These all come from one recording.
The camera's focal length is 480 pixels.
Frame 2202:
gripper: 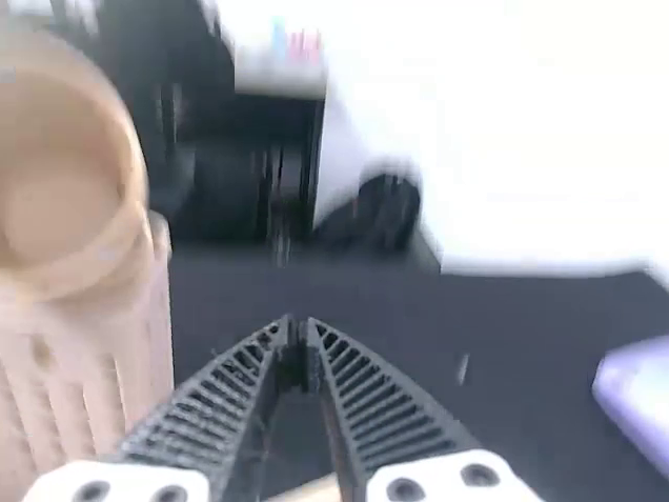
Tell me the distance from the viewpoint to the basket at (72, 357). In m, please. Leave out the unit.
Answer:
0.208
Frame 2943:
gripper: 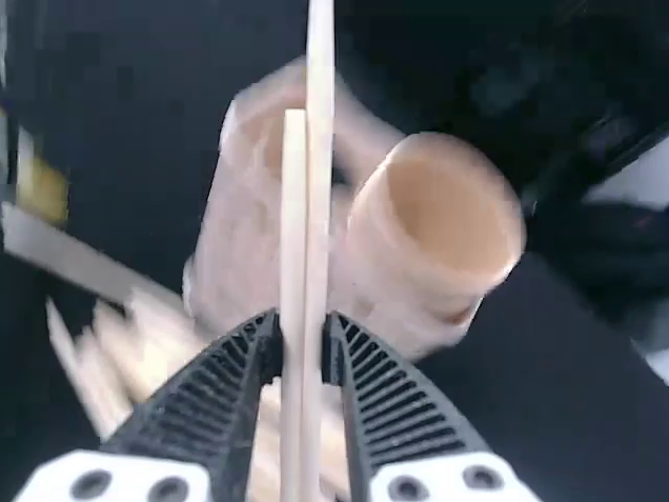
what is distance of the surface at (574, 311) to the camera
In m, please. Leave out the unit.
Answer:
0.457
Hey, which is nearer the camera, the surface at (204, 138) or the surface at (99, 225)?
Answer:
surface at (99, 225)
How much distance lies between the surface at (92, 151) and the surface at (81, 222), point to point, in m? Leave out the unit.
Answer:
0.058
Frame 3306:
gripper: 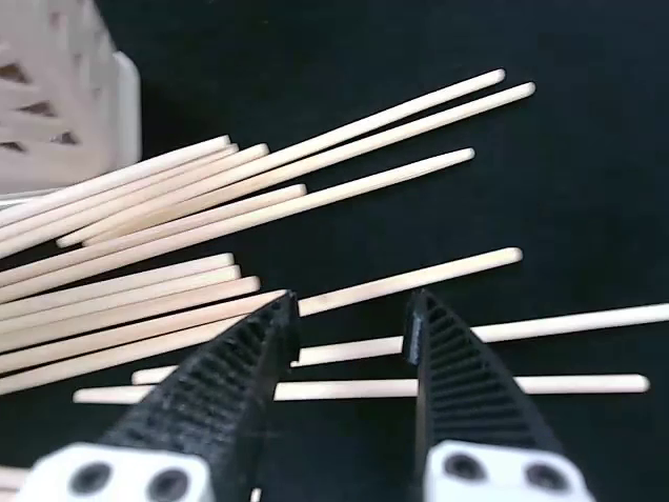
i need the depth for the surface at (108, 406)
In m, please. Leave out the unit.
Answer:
0.156
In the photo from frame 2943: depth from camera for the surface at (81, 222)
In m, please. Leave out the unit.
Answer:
0.323
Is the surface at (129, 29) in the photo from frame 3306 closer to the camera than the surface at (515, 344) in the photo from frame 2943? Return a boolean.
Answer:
true
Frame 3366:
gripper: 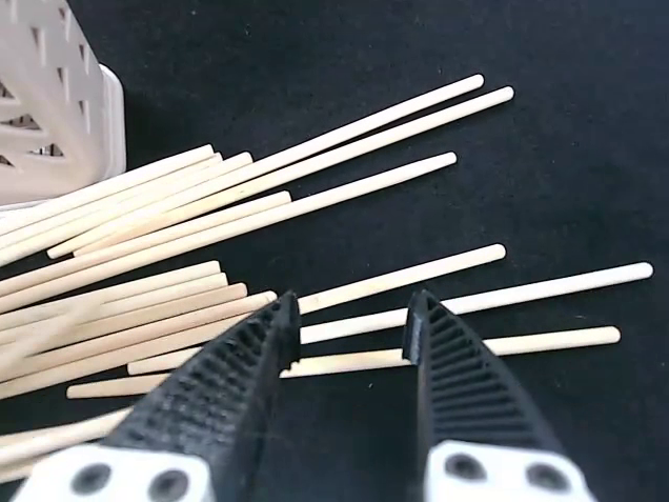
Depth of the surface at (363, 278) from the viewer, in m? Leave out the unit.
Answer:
0.174
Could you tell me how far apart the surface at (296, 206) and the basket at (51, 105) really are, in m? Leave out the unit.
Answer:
0.086
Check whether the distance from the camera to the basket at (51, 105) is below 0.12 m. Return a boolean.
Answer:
false
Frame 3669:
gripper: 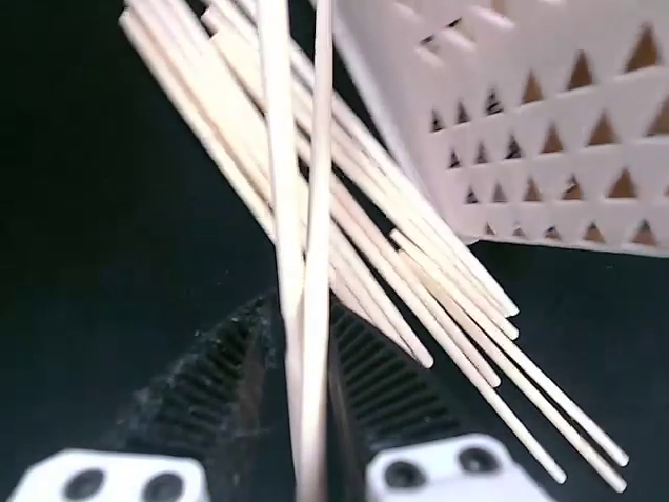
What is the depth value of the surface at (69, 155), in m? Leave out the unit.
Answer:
0.163
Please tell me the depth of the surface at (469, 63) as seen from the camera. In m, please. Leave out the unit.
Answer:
0.147
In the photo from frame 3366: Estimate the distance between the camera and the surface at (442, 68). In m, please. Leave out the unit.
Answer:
0.209
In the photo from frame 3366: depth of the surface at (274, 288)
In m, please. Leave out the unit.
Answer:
0.173
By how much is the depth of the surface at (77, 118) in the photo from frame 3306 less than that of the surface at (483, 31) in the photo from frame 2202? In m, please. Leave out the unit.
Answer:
0.832
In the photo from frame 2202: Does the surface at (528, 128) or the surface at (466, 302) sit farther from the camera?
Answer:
surface at (528, 128)
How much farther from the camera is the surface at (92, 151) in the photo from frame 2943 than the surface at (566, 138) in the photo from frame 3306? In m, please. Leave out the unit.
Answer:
0.153
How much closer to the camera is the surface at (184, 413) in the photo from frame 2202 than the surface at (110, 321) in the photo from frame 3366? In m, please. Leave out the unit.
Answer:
0.073
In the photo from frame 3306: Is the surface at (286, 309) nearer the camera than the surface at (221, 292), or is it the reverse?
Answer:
surface at (286, 309)
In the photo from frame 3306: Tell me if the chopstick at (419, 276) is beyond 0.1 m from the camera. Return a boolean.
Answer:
true
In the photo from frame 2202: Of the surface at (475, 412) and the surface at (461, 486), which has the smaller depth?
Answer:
surface at (461, 486)
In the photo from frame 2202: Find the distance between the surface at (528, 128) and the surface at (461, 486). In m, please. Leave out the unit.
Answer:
0.943
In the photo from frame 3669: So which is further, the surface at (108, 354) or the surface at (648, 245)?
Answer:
surface at (108, 354)
